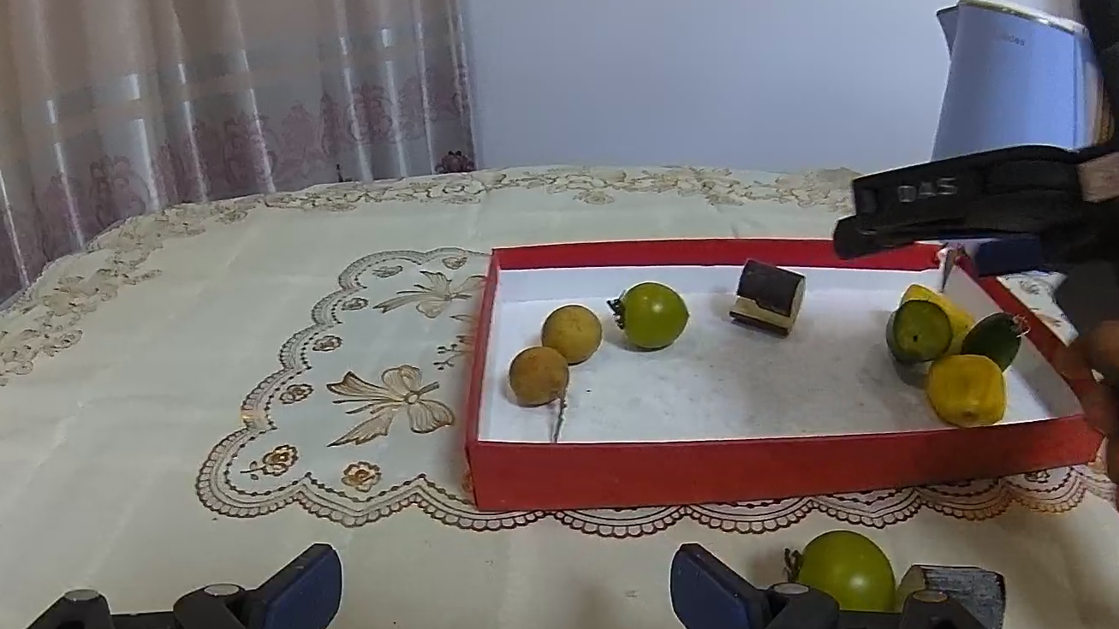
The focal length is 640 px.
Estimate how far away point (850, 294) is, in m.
0.369
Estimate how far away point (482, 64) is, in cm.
124.9
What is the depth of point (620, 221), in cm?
50.3
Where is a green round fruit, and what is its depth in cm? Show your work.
Position in the image: (652, 316)
Opposite edges: (634, 286), (670, 343)
Size in the image = √((670 - 634)² + (343 - 286)²) = 67 px
Real size ≈ 3.4 cm
Depth = focal length · real size / size in the image = 640 · 3.4 / 67 = 32.5 cm
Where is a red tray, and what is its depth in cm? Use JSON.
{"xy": [520, 471], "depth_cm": 22.8}
